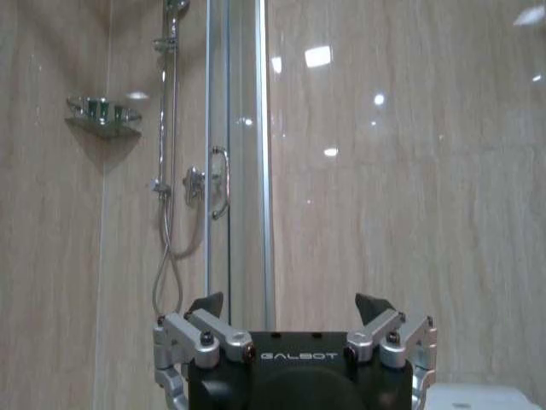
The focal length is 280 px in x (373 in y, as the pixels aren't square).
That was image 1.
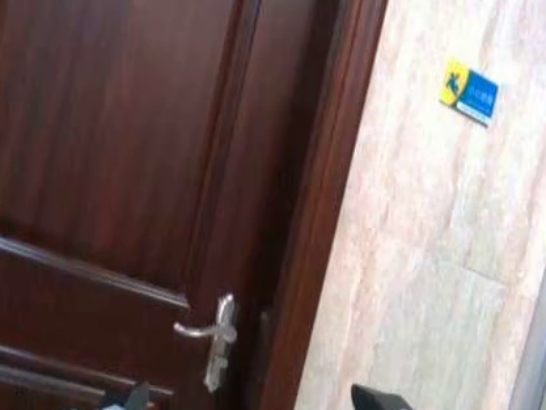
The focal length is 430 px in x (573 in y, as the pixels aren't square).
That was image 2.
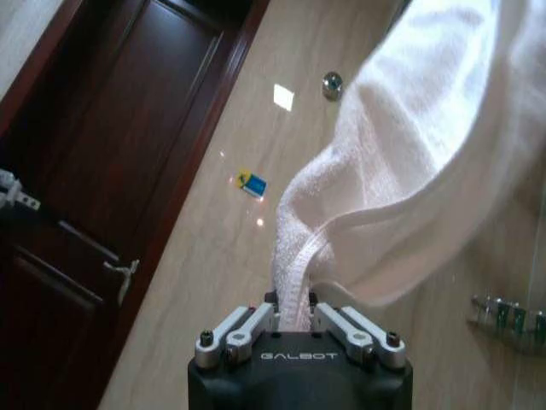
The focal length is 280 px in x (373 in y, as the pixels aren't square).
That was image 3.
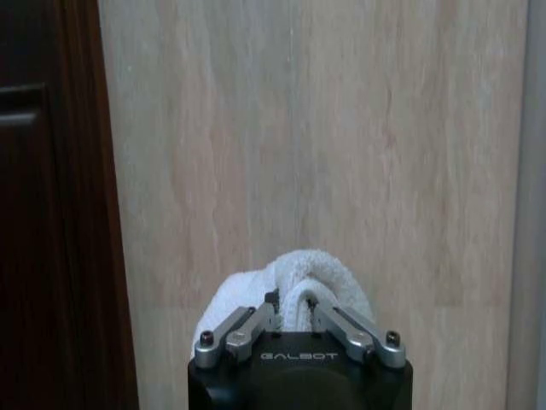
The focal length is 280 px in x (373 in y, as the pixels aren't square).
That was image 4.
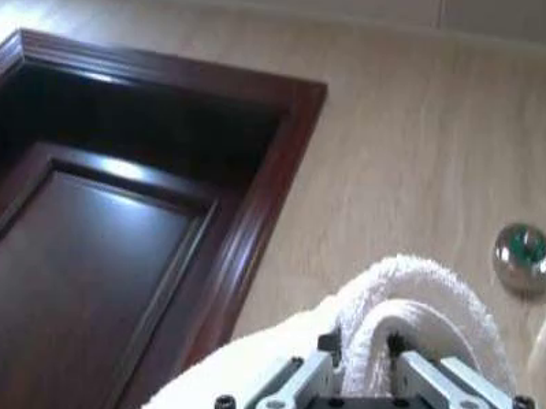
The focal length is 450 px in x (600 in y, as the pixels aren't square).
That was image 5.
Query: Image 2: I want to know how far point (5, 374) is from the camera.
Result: approximately 64.5 cm
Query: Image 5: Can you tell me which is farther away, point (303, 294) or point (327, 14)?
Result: point (327, 14)
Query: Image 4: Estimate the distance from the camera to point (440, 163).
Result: approximately 31.2 cm
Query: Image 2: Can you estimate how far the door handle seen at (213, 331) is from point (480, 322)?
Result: approximately 52.2 cm
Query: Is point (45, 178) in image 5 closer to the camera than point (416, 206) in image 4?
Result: no
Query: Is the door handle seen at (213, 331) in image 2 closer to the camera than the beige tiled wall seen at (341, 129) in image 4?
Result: no
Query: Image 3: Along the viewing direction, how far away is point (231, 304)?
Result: approximately 102.9 cm
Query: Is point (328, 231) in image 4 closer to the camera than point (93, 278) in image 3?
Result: yes
